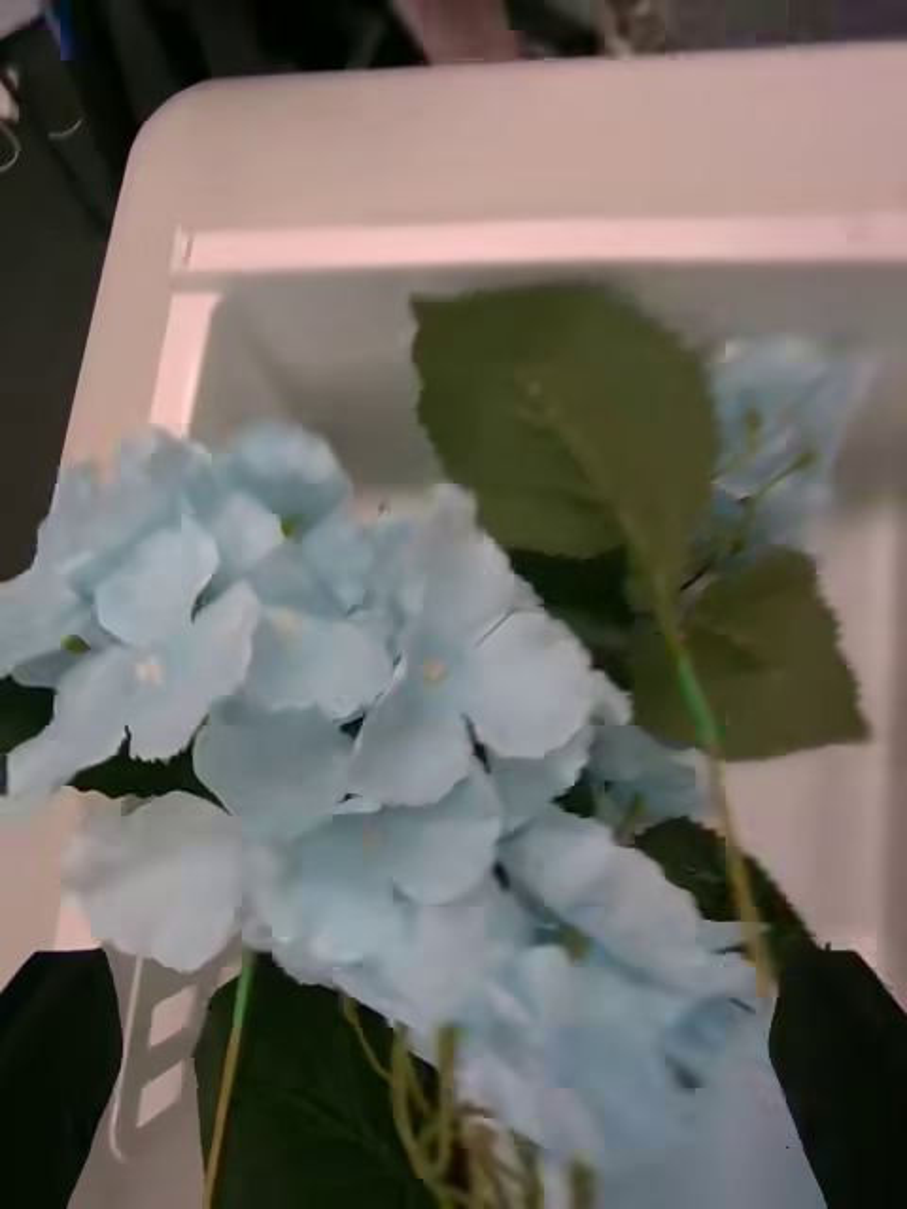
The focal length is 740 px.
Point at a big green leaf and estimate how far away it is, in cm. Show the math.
Location: (577, 422)
Edge pixels: (431, 439), (715, 439)
Size in pixels = 715 − 431 = 284 px
Physical size ≈ 8.8 cm
Depth = focal length × physical size ÷ size in pixels = 740 × 8.8 ÷ 284 = 22.9 cm
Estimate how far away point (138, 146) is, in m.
0.410
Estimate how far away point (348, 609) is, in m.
0.160
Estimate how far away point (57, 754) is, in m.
0.144
